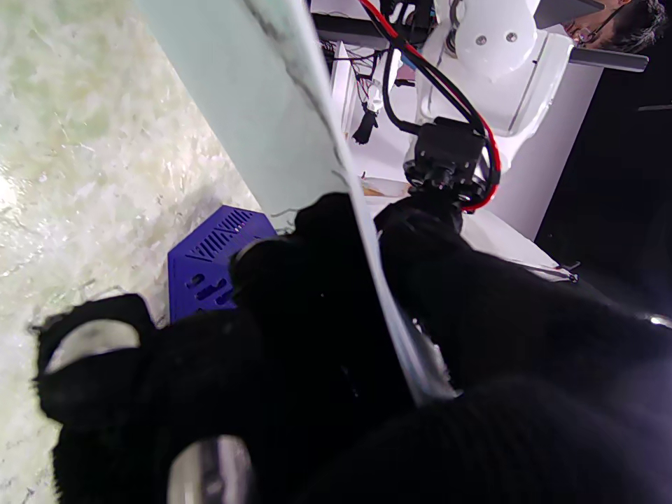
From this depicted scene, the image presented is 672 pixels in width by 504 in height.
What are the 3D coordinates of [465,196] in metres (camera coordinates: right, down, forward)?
(0.094, -0.040, 0.280)

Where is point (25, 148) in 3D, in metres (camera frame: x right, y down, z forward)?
(-0.178, -0.059, 0.214)

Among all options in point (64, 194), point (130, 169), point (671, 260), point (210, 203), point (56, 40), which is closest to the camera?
point (56, 40)

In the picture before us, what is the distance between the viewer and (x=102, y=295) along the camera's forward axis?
31.5 cm

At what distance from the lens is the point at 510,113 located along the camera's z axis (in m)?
0.290

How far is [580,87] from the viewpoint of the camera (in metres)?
3.776

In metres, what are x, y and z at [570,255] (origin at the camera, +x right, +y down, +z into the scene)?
(2.412, 0.040, 3.986)

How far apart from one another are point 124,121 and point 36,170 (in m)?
0.091

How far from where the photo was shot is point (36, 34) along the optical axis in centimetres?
20.5

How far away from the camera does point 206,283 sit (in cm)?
42.5

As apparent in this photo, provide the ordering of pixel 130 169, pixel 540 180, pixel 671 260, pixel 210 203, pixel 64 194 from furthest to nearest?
pixel 540 180 > pixel 671 260 > pixel 210 203 > pixel 130 169 > pixel 64 194

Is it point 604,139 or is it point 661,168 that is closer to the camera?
point 661,168

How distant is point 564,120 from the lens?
3901mm

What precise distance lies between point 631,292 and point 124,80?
4.059m

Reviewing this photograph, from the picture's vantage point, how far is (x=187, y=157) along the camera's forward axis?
0.415 m

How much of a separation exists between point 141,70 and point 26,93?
0.371 feet

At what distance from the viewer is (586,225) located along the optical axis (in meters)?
3.792

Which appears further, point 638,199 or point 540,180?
point 540,180

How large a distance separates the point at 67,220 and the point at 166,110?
0.488 feet

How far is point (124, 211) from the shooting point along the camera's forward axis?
0.320m

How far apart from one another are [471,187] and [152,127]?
0.276m

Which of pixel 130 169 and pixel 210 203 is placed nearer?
pixel 130 169

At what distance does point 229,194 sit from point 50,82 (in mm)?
344
